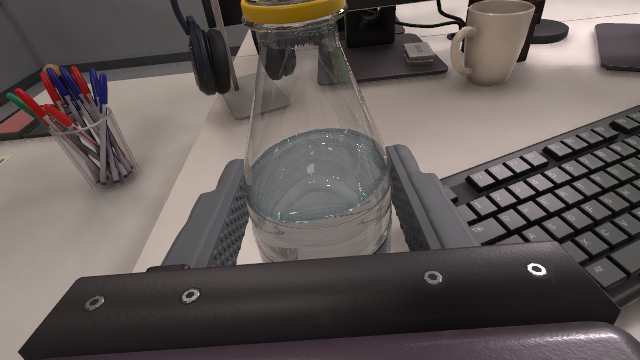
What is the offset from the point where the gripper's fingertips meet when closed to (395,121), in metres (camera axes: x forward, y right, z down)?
(0.269, 0.097, -0.070)

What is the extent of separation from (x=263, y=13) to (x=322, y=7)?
16 mm

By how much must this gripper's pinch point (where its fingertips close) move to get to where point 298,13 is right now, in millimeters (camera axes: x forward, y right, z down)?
(-76, -5, -38)

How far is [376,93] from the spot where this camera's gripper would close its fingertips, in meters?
0.368

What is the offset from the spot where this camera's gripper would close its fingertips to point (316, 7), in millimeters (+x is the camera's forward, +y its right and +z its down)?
(-75, 0, -40)

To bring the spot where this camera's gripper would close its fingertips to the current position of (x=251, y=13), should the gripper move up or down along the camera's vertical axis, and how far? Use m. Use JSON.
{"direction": "up", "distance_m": 0.040}

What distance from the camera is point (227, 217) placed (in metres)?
0.122

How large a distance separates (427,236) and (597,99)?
1.541 feet

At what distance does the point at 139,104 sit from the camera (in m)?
0.678

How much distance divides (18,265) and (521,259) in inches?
19.07

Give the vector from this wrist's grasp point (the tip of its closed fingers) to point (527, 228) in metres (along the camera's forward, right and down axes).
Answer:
(0.085, 0.152, 0.040)

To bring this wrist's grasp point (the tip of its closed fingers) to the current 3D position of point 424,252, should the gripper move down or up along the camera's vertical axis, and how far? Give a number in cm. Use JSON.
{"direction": "down", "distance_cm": 2.1}

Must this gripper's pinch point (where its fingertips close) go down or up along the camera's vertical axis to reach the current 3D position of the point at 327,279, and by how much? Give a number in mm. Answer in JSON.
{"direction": "down", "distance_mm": 26}

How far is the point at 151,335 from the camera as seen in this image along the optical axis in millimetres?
64

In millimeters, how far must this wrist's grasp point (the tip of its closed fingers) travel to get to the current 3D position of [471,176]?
169

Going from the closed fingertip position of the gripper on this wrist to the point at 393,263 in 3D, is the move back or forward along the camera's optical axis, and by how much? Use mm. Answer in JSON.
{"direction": "back", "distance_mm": 90}

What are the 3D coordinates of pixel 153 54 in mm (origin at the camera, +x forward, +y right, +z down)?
(2997, -1469, -1107)

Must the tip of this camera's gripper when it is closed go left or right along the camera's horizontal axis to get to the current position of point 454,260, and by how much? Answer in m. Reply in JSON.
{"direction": "right", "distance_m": 0.030}

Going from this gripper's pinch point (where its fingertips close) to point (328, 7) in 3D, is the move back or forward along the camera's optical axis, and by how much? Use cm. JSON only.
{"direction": "back", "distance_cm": 7.3}

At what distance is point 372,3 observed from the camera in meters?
0.496
